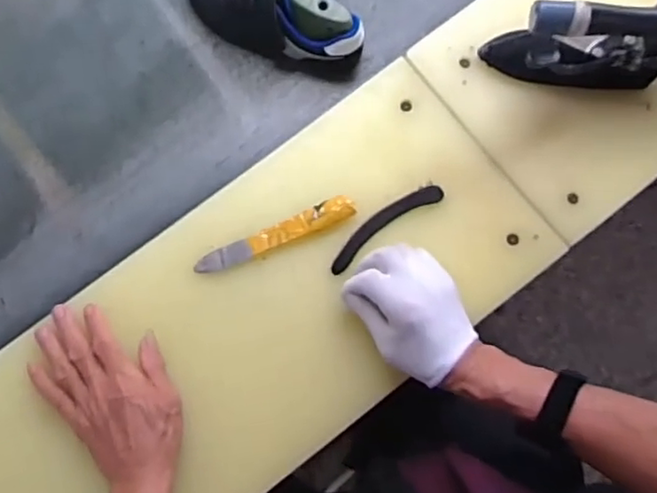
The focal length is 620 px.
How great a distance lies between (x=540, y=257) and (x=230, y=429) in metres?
0.345

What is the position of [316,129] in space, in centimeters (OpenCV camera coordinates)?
(-1.2, -12.0, 63.8)

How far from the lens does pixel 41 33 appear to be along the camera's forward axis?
732mm

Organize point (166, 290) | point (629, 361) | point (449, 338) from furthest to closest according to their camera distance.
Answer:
point (629, 361) → point (166, 290) → point (449, 338)

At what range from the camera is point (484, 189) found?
63.1 centimetres

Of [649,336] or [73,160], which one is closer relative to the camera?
[73,160]

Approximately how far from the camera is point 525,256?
61.7cm

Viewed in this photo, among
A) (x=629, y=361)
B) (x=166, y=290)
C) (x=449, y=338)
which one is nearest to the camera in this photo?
(x=449, y=338)

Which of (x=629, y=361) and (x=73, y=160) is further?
(x=629, y=361)

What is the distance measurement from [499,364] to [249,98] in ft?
1.309

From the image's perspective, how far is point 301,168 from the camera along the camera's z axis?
632mm

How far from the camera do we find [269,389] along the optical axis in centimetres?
60.6

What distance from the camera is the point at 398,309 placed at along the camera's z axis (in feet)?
1.781

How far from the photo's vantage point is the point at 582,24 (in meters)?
0.557

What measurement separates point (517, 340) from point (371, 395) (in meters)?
0.769

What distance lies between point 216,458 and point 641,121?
54.5 cm

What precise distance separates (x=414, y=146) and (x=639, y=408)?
318 millimetres

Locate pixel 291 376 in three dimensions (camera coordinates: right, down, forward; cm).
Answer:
(-3.6, 12.7, 60.7)

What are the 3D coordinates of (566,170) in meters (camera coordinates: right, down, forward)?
(0.244, -0.078, 0.638)

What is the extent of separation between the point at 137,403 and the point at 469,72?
1.521 feet

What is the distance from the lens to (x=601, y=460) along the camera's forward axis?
480 millimetres

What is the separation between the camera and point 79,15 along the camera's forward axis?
73.9 cm

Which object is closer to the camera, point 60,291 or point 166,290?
point 166,290
